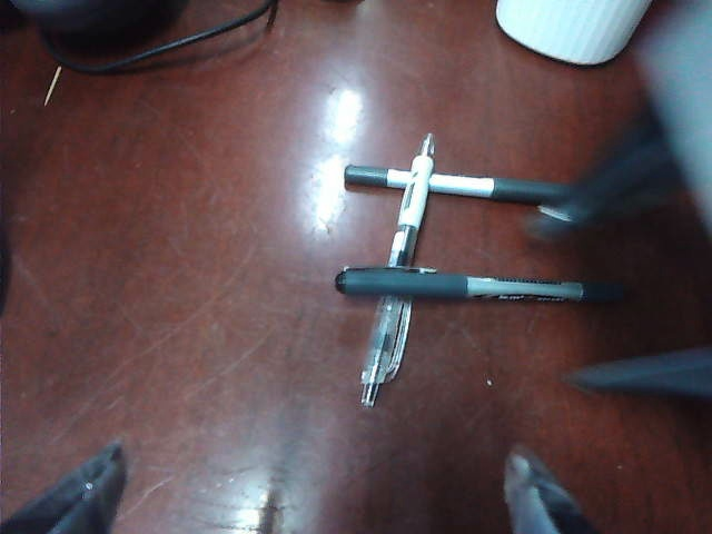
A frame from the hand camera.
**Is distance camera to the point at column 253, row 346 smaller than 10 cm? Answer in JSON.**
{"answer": false}

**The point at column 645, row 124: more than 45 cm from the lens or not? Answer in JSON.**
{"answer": false}

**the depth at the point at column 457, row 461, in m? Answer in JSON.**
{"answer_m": 0.210}

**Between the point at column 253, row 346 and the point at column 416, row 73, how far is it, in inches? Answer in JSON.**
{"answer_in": 7.5}

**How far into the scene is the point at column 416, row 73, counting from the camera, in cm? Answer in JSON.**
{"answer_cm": 30.7}

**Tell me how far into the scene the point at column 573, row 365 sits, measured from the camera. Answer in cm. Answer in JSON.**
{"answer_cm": 23.0}

